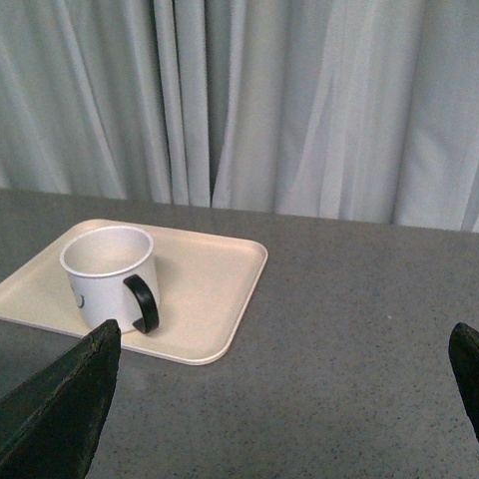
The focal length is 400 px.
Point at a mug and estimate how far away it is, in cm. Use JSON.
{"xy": [107, 261], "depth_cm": 46.6}
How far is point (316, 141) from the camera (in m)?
0.561
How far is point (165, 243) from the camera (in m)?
0.590
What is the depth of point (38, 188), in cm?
74.8
